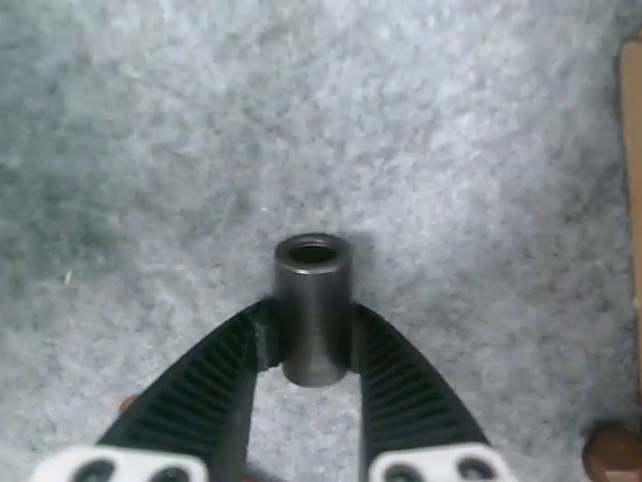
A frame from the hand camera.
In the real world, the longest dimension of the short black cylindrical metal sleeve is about 0.039 m.
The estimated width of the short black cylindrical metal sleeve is 0.018 m.
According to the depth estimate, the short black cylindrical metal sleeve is 0.103 m from the camera.
